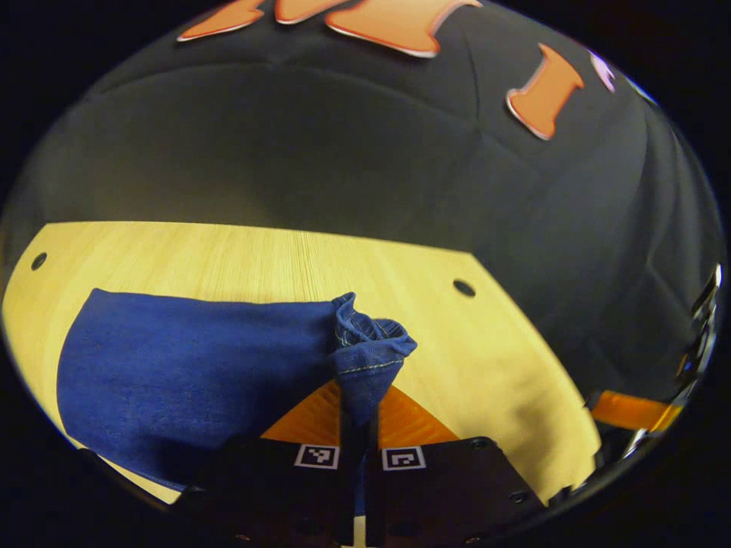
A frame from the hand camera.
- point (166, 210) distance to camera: 306 millimetres.
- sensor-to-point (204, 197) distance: 314 millimetres.
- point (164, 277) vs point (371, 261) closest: Point (164, 277).
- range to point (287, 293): 295 millimetres.
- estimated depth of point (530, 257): 492 millimetres.
